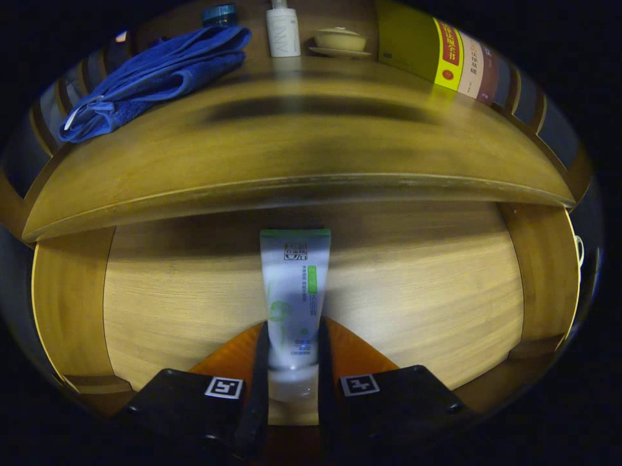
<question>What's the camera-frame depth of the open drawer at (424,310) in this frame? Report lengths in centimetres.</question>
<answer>Its depth is about 15.8cm.</answer>
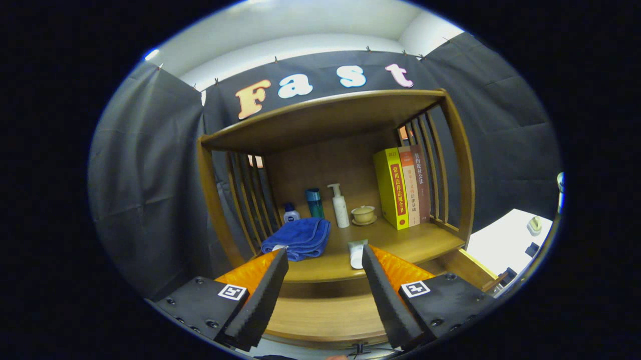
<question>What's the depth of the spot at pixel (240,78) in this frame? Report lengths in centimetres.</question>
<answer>Its depth is about 99.6cm.</answer>
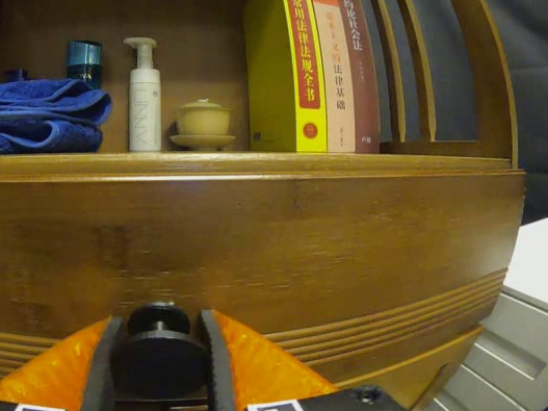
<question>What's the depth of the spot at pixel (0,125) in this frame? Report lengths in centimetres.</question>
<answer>Its depth is about 21.1cm.</answer>
